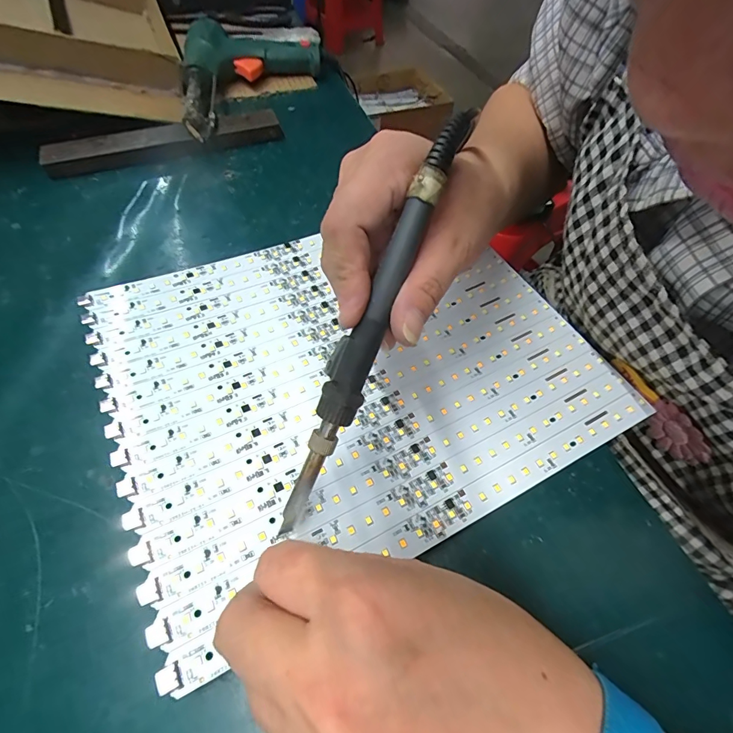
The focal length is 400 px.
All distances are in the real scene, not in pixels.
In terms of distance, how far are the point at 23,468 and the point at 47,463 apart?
0.040 ft

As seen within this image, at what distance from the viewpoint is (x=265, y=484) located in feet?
0.694

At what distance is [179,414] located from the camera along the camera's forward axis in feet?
0.753

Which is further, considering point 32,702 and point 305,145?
point 305,145

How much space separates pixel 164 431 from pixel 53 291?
0.529 ft

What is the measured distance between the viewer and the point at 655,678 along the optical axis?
0.175 m

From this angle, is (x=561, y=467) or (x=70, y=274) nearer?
(x=561, y=467)

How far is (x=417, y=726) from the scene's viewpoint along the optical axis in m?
0.101

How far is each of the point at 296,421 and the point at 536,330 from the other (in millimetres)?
172

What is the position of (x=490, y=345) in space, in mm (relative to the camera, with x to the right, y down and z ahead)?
(83, -14, 271)

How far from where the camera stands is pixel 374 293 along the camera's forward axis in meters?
0.176

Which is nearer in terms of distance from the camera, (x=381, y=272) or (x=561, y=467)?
(x=381, y=272)

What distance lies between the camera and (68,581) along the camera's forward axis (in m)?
0.194

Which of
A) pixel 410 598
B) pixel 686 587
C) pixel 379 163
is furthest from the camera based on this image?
pixel 686 587

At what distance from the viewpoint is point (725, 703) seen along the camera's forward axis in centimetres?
17.2

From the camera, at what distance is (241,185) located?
0.364 m

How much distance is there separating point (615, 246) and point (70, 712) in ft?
1.079

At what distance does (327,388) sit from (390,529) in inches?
3.21

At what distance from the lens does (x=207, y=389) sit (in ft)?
0.789

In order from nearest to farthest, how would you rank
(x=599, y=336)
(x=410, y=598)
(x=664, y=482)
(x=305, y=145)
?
(x=410, y=598) → (x=599, y=336) → (x=664, y=482) → (x=305, y=145)

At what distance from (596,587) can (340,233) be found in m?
0.202

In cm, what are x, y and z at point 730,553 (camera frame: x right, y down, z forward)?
(22.8, 11.7, 25.2)

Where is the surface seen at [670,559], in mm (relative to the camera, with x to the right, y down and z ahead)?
(152, 97, 202)
